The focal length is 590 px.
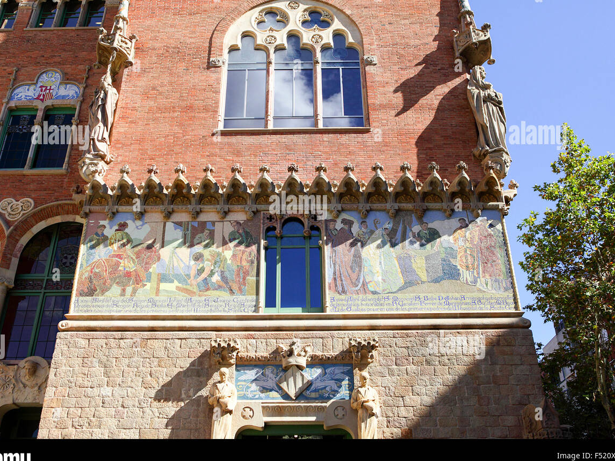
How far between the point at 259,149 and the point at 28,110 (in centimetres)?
802

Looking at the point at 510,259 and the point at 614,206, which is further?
the point at 614,206

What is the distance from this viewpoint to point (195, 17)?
1608 centimetres

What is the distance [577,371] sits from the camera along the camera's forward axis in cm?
1978

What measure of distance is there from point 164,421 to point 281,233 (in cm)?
442

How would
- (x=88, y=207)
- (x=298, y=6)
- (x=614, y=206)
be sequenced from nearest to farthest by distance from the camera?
(x=88, y=207) < (x=298, y=6) < (x=614, y=206)

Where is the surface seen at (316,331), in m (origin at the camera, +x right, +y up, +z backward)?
(0.18, -1.96, -11.55)

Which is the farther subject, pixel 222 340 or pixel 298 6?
pixel 298 6

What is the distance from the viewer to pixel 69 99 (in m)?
17.3

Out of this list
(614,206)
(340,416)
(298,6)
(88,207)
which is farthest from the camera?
(614,206)

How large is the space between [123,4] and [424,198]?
9.79m

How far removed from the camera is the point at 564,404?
2028 centimetres

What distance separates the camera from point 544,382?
64.3 ft

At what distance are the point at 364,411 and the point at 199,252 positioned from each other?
4.66 metres

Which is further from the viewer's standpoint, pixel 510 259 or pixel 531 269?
pixel 531 269

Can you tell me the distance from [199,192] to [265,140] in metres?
2.22

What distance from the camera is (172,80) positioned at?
15.0 metres

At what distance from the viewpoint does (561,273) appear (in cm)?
1993

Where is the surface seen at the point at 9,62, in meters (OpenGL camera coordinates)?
(-9.09, 5.14, -18.03)

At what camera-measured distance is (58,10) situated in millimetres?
19218

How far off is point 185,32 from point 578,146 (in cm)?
1408

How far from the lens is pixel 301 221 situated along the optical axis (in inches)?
509

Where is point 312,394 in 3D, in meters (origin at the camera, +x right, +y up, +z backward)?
(0.09, -3.05, -11.03)
